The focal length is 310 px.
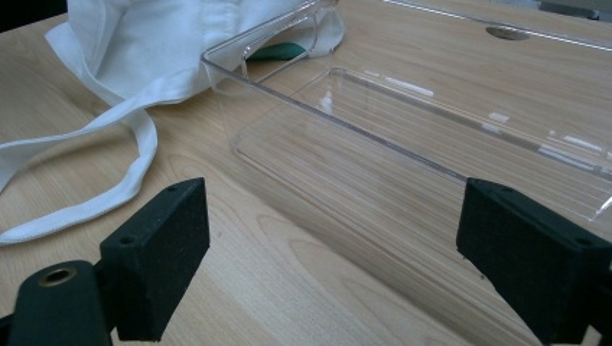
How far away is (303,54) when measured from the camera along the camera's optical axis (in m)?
0.34

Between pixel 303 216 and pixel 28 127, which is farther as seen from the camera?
pixel 28 127

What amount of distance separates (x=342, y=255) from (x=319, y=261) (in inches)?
0.55

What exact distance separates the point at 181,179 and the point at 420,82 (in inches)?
9.36

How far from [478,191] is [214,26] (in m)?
0.25

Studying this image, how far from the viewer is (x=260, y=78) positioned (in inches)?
12.59

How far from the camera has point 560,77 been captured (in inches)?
11.93

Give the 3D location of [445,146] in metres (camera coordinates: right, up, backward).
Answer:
(0.110, 0.022, -0.244)

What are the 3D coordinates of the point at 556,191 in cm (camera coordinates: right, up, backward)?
(17.0, -1.2, -21.0)

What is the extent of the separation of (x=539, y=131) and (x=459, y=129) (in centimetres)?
6.2

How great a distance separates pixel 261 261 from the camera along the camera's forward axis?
0.18 m

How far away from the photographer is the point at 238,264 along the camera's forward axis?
0.601 feet

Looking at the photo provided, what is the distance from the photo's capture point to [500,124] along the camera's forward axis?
0.850 ft

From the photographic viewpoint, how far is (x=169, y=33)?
1.032 feet

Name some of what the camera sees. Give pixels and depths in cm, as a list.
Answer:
- tray (404, 180): 21.6 cm

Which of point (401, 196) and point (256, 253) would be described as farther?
point (401, 196)

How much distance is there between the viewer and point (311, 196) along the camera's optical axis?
215 millimetres
